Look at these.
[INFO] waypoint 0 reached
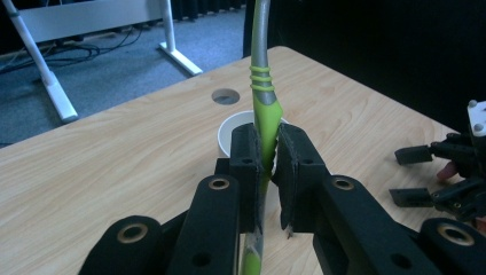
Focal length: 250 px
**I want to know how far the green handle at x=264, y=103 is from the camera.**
3.9 inches.

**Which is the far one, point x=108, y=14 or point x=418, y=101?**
Point x=108, y=14.

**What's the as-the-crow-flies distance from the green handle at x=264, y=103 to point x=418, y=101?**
50.7 inches.

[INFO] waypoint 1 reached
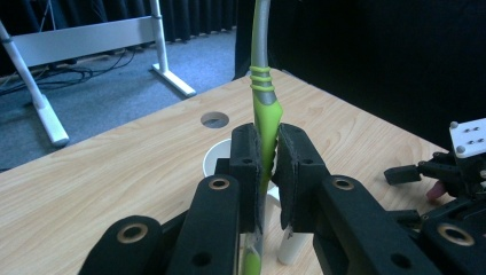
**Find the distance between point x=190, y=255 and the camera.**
1.9 inches.

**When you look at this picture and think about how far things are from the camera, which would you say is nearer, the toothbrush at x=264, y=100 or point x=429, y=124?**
The toothbrush at x=264, y=100.

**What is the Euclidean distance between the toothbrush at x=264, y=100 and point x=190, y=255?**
2.6 inches.

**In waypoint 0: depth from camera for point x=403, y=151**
13.7 inches.

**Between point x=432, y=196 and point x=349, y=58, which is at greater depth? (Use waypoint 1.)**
Point x=349, y=58.

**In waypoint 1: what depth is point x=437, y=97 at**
40.4 inches.

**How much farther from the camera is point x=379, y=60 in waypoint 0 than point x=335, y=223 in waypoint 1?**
43.1 inches.

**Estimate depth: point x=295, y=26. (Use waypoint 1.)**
52.5 inches.

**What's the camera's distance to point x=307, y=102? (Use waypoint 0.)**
17.6 inches.

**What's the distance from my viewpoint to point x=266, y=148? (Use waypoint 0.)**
4.2 inches.

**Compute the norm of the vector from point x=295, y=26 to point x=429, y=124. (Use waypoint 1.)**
31.5 inches.

